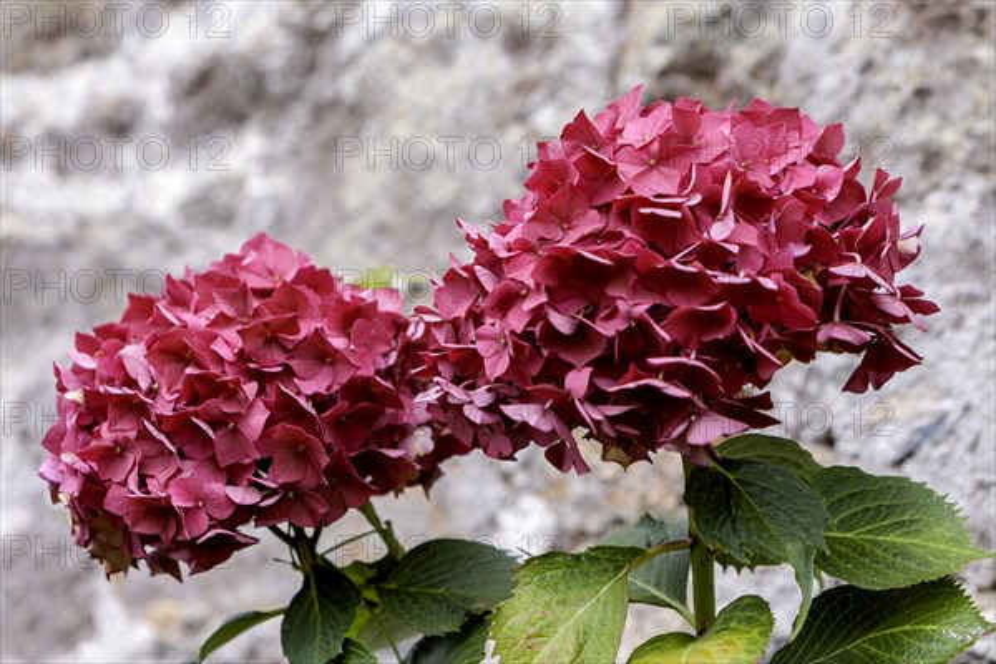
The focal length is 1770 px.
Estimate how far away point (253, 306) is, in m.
0.720
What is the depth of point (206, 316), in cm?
72.4
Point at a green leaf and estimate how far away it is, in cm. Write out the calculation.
Position in the image: (888, 530)
Edges: (814, 488), (988, 555)
Size in the image = sqrt((988 - 814)^2 + (555 - 488)^2) = 186 px
Actual size: about 7.1 cm
Distance from the camera = focal length * actual size / size in the image = 1770 * 7.1 / 186 = 67.6 cm
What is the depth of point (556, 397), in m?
0.619
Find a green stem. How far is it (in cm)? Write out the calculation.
Position in the image: (701, 573)
Edges: (688, 460), (706, 629)
Size in the image = sqrt((706 - 688)^2 + (629 - 460)^2) = 170 px
Actual size: about 6.6 cm
Distance from the camera = focal length * actual size / size in the image = 1770 * 6.6 / 170 = 68.7 cm
